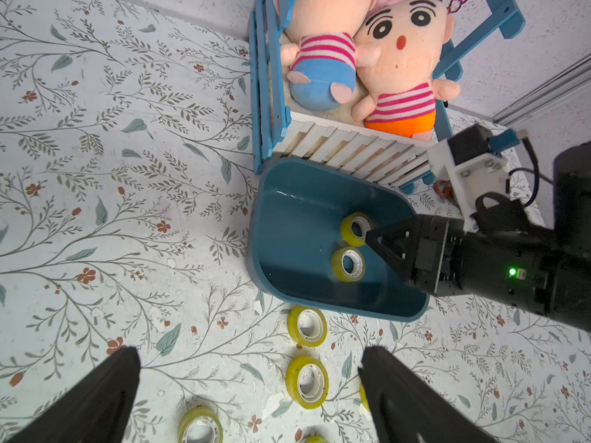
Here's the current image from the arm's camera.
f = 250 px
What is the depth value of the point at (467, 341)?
18.0 inches
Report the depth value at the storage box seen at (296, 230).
14.3 inches
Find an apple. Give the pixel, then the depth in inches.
Apple not visible
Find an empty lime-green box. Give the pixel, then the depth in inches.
No empty lime-green box visible
